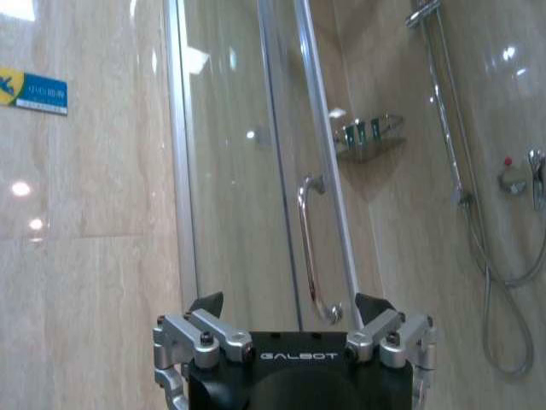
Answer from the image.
Prompt: Which is the more faraway one, the surface at (185, 181) or the surface at (373, 106)?
Response: The surface at (373, 106)

Prompt: Which is the more faraway one, the surface at (492, 247) or the surface at (106, 270)?
Response: The surface at (492, 247)

Prompt: From the camera, how far is the surface at (444, 147), in cm?
Response: 93.0 cm

Prompt: Camera-to-surface at (403, 99) range, in cm?
Response: 103.8 cm

Prompt: distance camera the surface at (438, 90)
(in cm)
Response: 93.5 cm

Prompt: Estimate how far the surface at (444, 147) lies from the surface at (492, 247) in the physical scene. (in cm)
Response: 27.3 cm

Prompt: Can you estimate how far the surface at (403, 99) is from the surface at (373, 106), in cm?
Response: 12.2 cm

